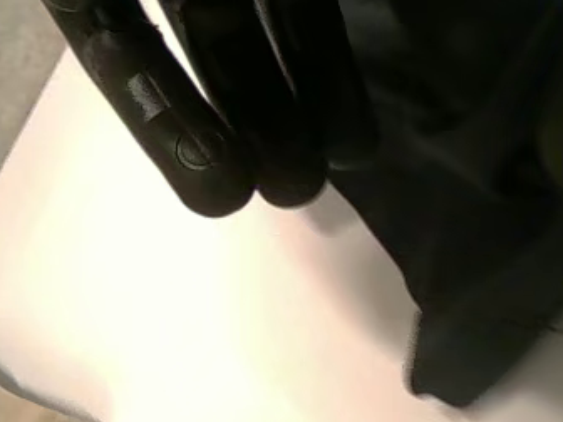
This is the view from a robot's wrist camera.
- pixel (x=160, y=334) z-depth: 11.1 inches
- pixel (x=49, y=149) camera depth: 20.5 inches
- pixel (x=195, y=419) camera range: 9.5 inches
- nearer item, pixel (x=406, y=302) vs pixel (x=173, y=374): pixel (x=406, y=302)
